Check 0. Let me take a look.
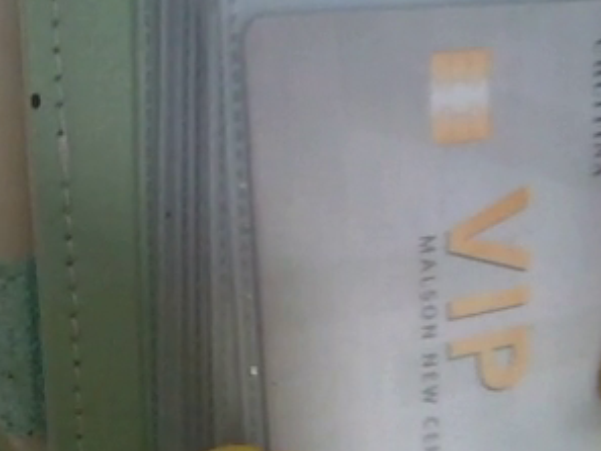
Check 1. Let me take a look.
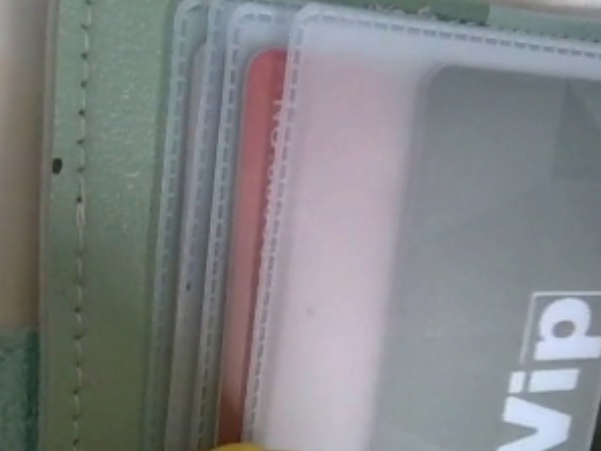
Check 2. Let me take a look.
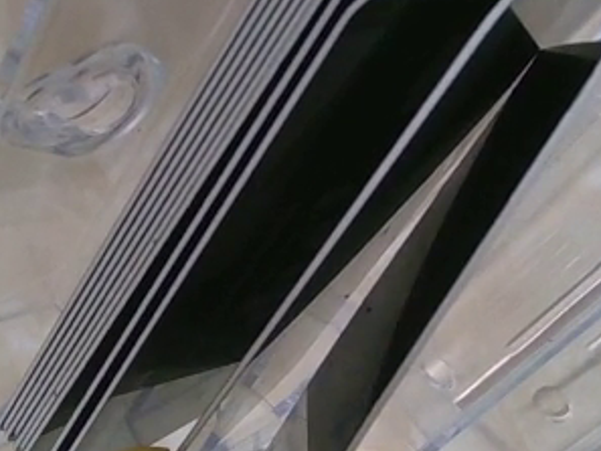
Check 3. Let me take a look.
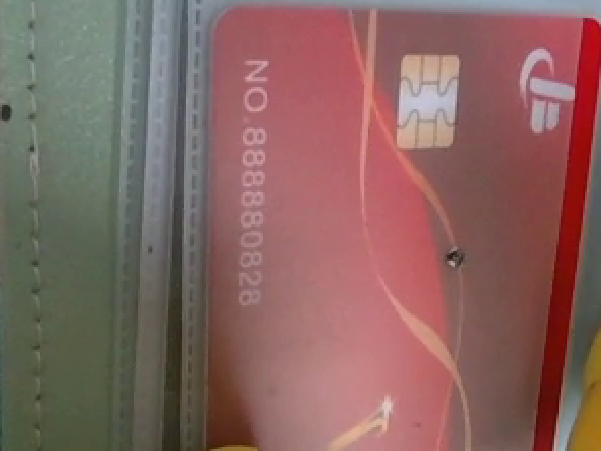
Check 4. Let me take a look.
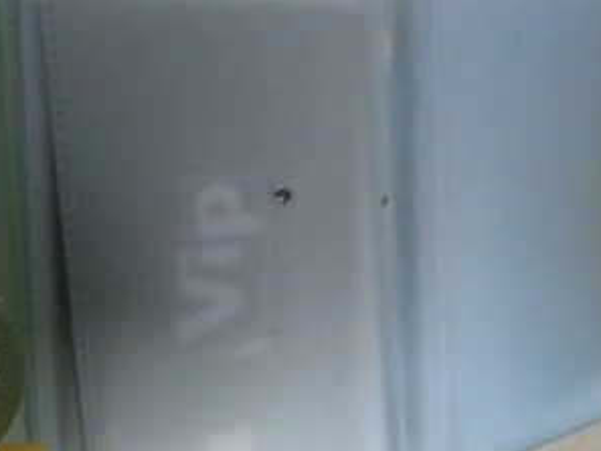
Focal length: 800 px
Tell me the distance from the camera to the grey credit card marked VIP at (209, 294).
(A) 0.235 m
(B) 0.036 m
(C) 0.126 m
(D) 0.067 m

C

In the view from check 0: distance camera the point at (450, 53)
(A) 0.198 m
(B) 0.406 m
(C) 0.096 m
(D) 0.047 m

C

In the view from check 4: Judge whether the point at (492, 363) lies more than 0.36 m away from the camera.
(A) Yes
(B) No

B

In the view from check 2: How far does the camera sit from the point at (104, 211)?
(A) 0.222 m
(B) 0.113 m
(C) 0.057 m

A

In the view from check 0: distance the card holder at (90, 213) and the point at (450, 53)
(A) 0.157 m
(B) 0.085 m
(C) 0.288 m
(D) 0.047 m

D

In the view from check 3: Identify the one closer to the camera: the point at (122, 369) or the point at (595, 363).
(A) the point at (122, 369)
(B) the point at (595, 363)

A

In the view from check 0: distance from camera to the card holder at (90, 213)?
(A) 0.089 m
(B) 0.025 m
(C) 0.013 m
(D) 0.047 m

A

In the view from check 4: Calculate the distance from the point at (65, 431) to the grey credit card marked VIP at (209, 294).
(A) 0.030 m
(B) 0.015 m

A

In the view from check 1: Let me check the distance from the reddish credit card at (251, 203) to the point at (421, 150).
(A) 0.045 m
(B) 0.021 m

B

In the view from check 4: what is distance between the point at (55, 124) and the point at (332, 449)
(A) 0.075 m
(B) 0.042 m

A

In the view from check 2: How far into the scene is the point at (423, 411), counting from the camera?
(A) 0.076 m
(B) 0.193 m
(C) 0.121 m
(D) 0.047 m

B

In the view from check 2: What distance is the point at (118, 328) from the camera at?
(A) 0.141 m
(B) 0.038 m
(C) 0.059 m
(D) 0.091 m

D

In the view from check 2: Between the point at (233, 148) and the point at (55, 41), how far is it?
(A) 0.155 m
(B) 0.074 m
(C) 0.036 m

A

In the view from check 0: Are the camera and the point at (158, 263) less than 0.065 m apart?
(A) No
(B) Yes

A

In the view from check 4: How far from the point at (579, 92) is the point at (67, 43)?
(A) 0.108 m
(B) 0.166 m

A

